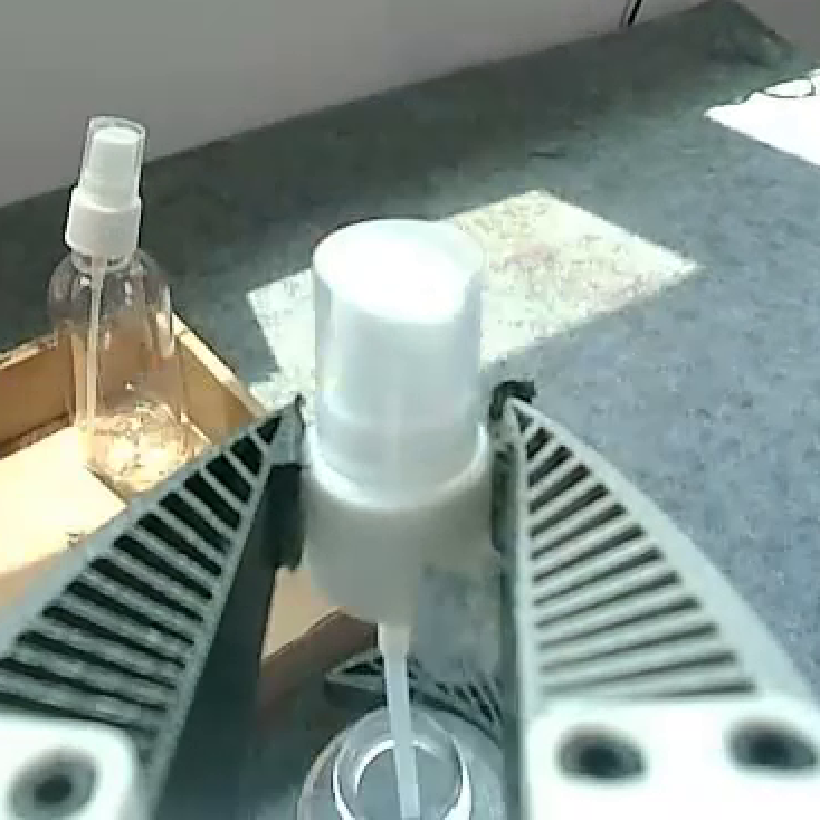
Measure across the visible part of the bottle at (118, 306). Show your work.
Physical size ≈ 4.0 cm
Edge pixels: (50, 317), (169, 298)
Apparent size = sqrt((169 - 50)^2 + (317 - 298)^2) = 121 px
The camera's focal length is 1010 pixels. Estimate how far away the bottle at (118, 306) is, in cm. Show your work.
Distance from the camera = focal length * physical size / apparent size = 1010 * 4.0 / 121 = 33.4 cm
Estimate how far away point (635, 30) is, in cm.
68.8
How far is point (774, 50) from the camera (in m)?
0.675
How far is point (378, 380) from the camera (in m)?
0.114
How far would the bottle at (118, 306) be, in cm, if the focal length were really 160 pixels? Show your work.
Distance from the camera = focal length * physical size / apparent size = 160 * 4.0 / 121 = 5.3 cm
